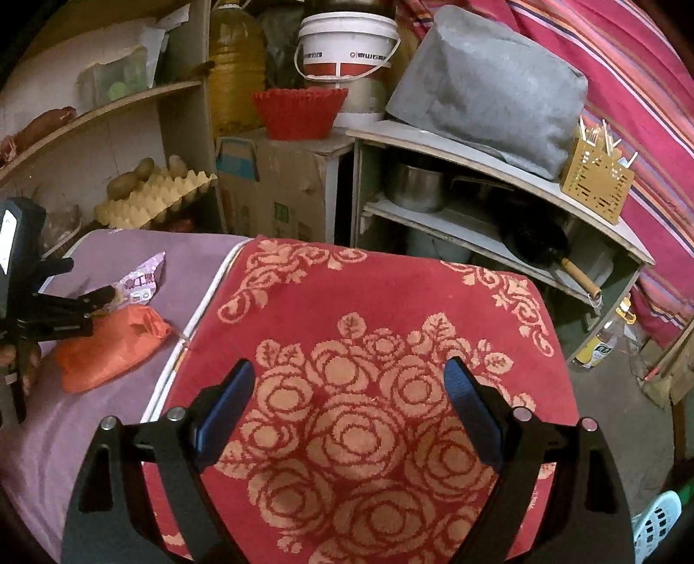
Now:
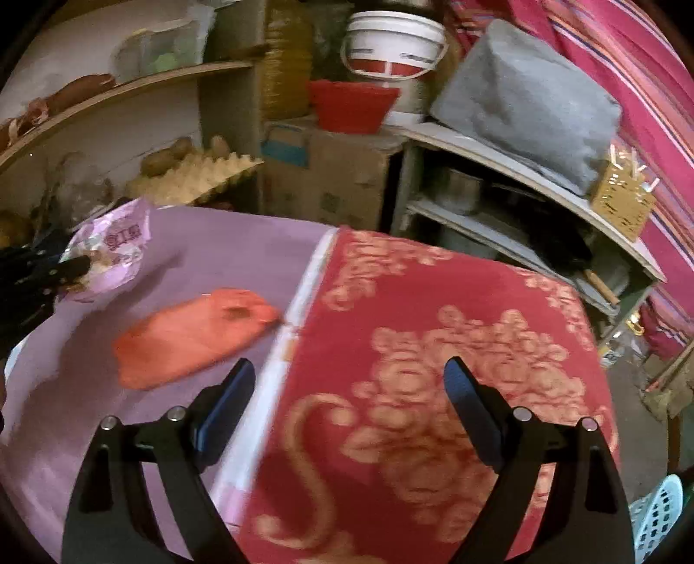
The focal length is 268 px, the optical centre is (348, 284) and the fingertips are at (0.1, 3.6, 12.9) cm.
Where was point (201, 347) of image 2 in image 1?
[117, 358]
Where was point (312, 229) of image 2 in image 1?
[225, 242]
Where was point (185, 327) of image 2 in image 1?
[105, 341]
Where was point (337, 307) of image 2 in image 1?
[226, 320]
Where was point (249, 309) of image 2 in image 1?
[147, 325]
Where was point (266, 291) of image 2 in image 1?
[171, 307]
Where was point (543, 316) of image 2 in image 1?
[482, 319]
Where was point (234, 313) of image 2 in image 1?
[138, 328]
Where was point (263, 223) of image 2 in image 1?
[181, 241]
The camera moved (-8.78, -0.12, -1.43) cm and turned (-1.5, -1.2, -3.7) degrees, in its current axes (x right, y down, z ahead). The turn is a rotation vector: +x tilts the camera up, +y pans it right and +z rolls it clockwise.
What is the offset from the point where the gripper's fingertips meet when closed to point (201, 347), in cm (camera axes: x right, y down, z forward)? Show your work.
Match in image 1: (117, 358)
Lens distortion: too large to triangulate
Estimated depth ≈ 17.6 cm
Right of the camera ≈ -11.1 cm
Down from the camera ≈ 4.8 cm
Offset = (right, down, depth) - fingertips = (-11.1, 4.8, 17.6) - (0.1, 3.6, 12.9) = (-11.2, 1.2, 4.7) cm
Is that point where the fingertips would close? no
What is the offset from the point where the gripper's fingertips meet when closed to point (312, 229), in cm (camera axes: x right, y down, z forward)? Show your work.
Match in image 1: (225, 242)
Lens distortion: too large to triangulate
Estimated depth ≈ 28.2 cm
Right of the camera ≈ -3.9 cm
Down from the camera ≈ -5.9 cm
Offset = (right, down, depth) - fingertips = (-3.9, -5.9, 28.2) - (0.1, 3.6, 12.9) = (-4.0, -9.5, 15.3) cm
Is that point where the fingertips would close? no
